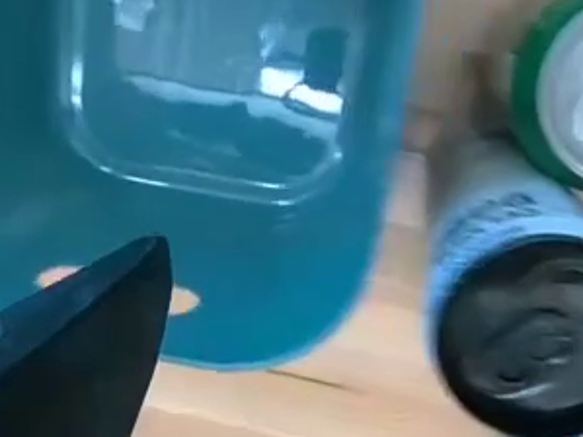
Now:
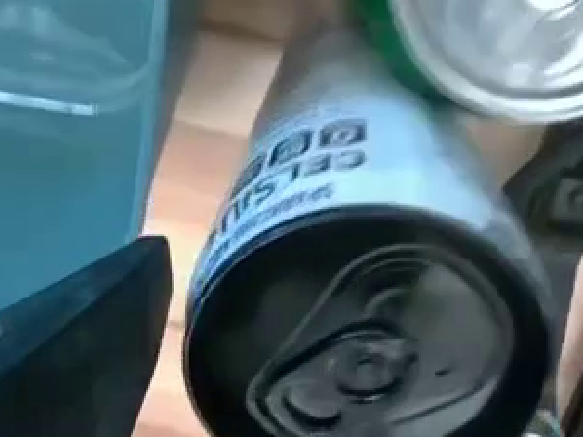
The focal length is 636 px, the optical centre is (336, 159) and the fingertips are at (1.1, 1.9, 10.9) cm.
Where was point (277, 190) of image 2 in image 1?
[485, 229]
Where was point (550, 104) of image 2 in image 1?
out of view
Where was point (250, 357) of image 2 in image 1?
[470, 335]
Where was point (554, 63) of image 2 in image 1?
out of view
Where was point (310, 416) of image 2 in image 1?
[511, 374]
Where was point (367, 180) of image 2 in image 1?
[545, 222]
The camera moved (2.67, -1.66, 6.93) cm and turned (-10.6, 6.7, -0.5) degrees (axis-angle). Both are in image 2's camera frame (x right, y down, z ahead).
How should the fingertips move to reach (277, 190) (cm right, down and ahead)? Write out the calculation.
In image 1: (485, 229)
Lens distortion: small
Without the rotation = (485, 229) rotated by (10.6, -6.7, 0.5) degrees = (408, 112)
Shift in x = 408 - 277 = 131 px
Pixels from centre = 408 - 336 = 72 px
Depth = (focal length · move right - pixels from centre · move ahead) / shift = (636 · 2.67 - 72 · 6.93) / 131 = (1698.12 - 498.96) / 131 = 1199.16 / 131 = 9.2 cm
Right of the camera = (x - centre x) · depth / focal length = (277 - 336) · 9.2 / 636 = -0.9 cm
Down from the camera = (y - centre y) · depth / focal length = (190 - 159) · 9.2 / 636 = 0.4 cm
Offset = (right, down, depth) - fingertips = (-0.9, 0.4, 9.2) - (1.1, 1.9, 10.9) = (-2.0, -1.5, -1.7) cm
Between the fingers? no
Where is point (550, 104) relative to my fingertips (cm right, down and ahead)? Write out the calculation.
In image 1: out of view, so can't triangulate
Depth ≈ 11.3 cm
Right of the camera = (x - centre x) · depth / focal length = (550 - 336) · 11.3 / 636 = 3.8 cm
Down from the camera = (y - centre y) · depth / focal length = (104 - 159) · 11.3 / 636 = -1.0 cm
Offset = (right, down, depth) - fingertips = (3.8, -1.0, 11.3) - (1.1, 1.9, 10.9) = (2.7, -2.9, 0.4) cm
Between the fingers? no
